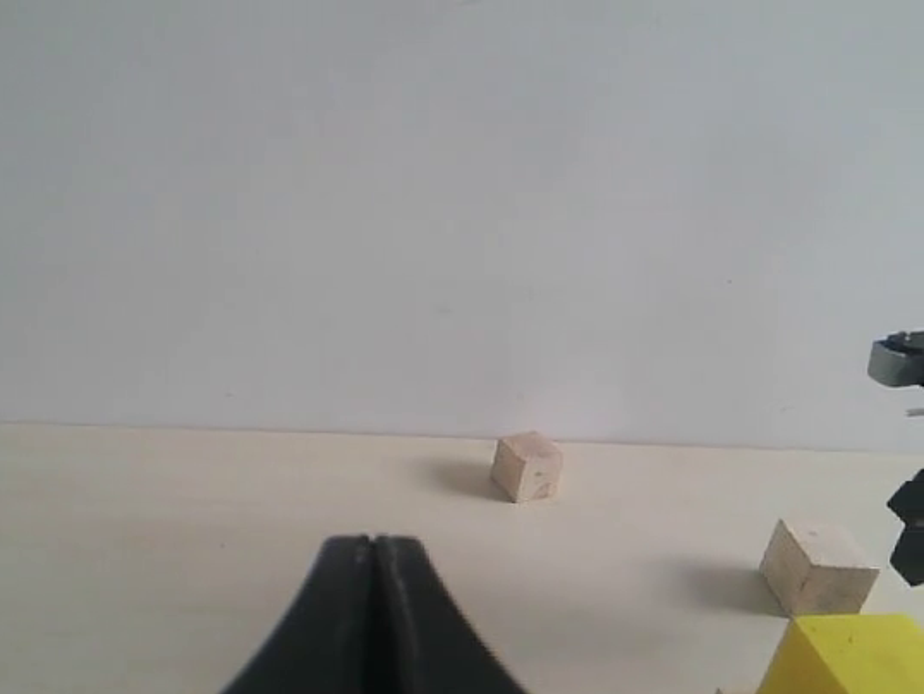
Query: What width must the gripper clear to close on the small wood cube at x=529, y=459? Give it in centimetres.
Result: Something like 5.4 cm.
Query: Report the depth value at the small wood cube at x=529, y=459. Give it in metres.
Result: Maybe 0.669 m.
